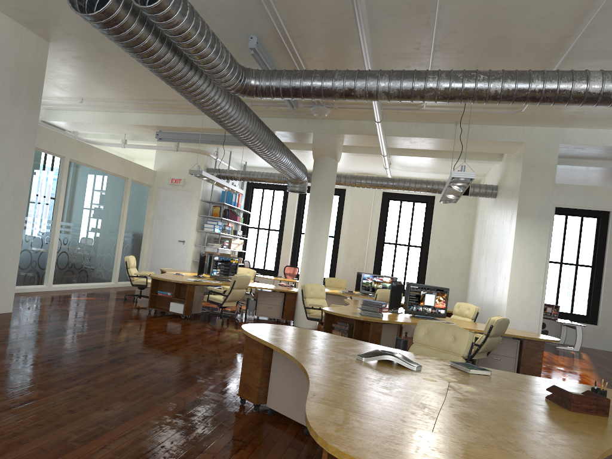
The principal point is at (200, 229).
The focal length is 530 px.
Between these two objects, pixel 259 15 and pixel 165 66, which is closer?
pixel 165 66

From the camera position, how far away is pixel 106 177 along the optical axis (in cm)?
1373

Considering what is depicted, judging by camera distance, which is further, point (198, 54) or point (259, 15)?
point (259, 15)

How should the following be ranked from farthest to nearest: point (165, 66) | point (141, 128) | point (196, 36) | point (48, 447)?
point (141, 128) → point (165, 66) → point (196, 36) → point (48, 447)

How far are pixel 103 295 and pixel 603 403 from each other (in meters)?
10.2

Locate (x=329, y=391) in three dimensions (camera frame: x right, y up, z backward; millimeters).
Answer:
(758, -949, -3101)

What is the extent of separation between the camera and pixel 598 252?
49.8 ft

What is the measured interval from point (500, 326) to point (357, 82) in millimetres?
4233

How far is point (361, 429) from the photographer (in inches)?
97.3

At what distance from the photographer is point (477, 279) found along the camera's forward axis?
552 inches

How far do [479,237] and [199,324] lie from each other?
920 cm

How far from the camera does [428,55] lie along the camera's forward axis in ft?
23.7

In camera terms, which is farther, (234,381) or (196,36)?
(234,381)

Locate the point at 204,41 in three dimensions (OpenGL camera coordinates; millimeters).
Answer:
(45, 1845, -5202)

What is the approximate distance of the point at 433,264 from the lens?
16549 millimetres

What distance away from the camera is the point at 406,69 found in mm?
7800

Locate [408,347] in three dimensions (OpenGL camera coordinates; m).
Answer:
(4.10, -2.32, -10.44)

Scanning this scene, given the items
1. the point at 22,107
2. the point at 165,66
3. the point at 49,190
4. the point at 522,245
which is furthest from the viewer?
the point at 49,190

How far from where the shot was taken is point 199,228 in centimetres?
1580

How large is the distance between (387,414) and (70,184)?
10540 mm

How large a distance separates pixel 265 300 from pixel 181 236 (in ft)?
15.4

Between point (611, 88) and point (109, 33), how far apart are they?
4827 millimetres

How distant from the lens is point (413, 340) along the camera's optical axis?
5.59m
